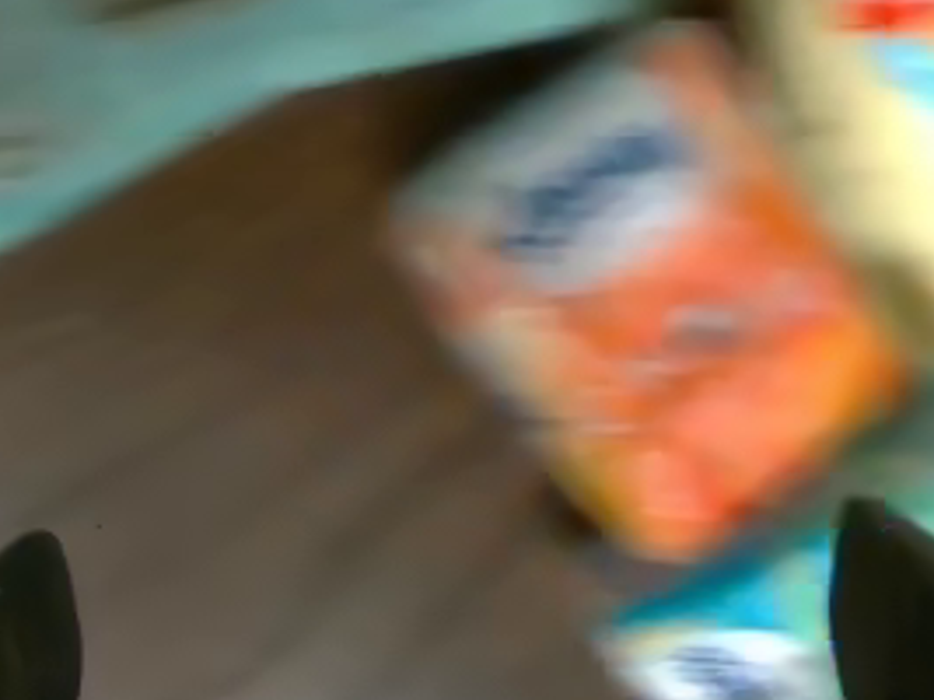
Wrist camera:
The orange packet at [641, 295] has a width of 5.5 centimeters.
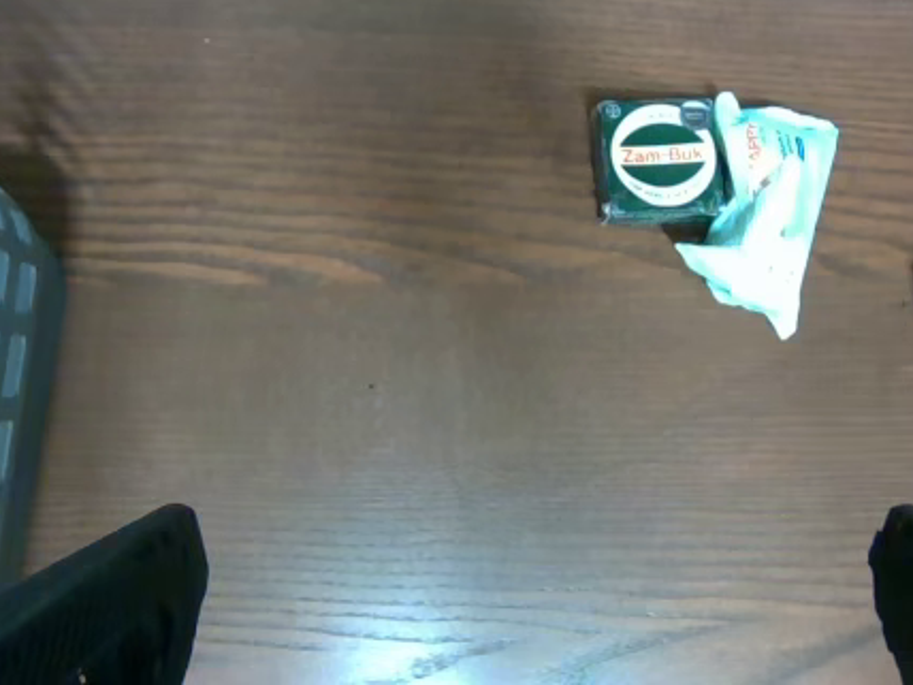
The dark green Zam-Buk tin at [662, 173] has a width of 6.4 centimeters.
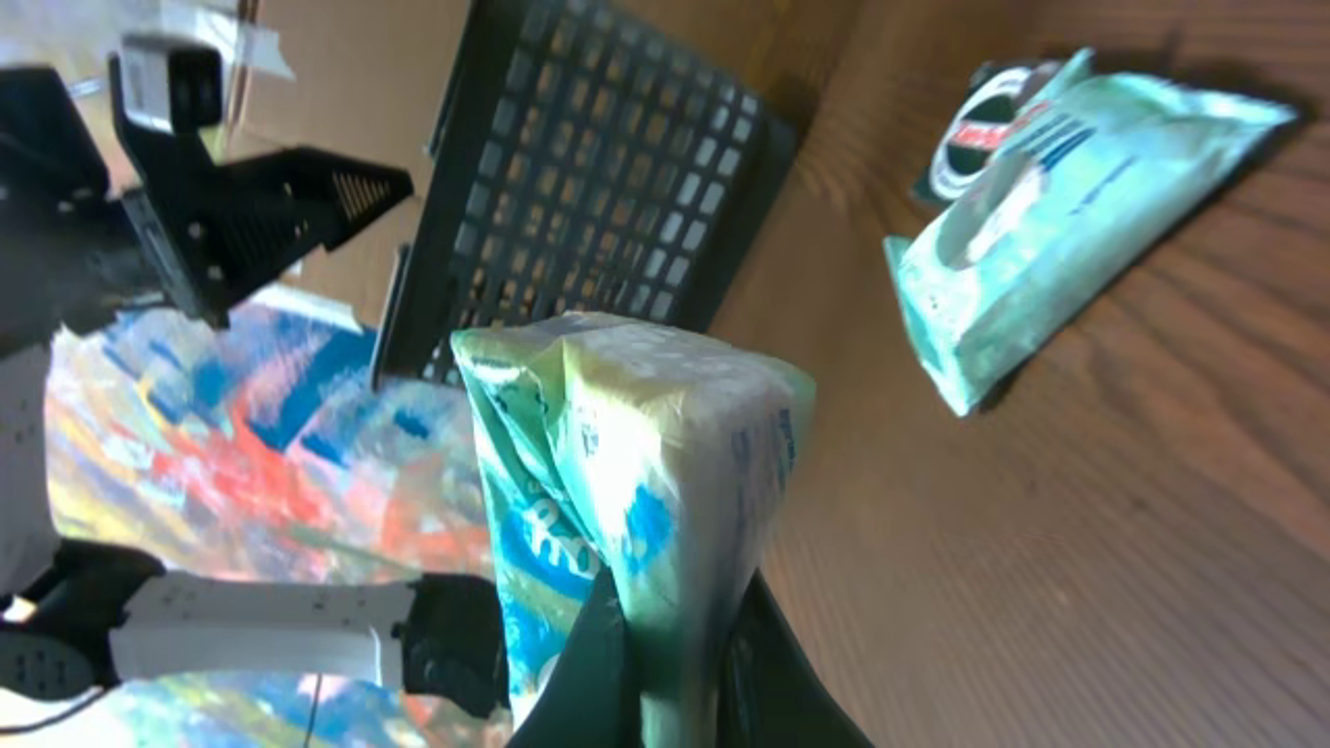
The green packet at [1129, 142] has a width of 5.6 centimeters.
